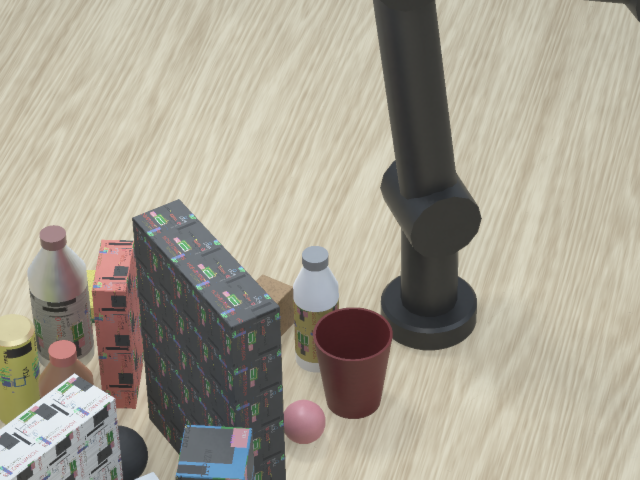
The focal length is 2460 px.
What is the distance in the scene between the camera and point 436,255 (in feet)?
9.215

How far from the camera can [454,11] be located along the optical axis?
11.229 ft

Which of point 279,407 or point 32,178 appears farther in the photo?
point 32,178

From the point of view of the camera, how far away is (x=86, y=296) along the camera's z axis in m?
2.835

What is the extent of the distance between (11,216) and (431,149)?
637 mm

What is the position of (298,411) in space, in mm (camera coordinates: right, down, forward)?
(-24, 192, 2754)

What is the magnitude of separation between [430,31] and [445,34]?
0.760 meters

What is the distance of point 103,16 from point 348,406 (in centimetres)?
87.1

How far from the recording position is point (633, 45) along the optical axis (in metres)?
3.355

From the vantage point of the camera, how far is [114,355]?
2.777m

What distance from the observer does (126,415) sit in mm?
2823

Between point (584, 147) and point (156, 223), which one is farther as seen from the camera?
point (584, 147)

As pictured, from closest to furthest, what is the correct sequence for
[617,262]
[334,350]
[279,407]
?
[279,407] < [334,350] < [617,262]

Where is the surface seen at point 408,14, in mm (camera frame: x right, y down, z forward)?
(93, -238, 2596)

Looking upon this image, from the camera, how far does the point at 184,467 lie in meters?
2.476

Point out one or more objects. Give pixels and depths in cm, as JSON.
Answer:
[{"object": "ball", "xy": [304, 421], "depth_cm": 275.0}, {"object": "can", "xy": [17, 366], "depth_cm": 274.4}]

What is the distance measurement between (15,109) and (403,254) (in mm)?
676

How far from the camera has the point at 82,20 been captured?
3.421m
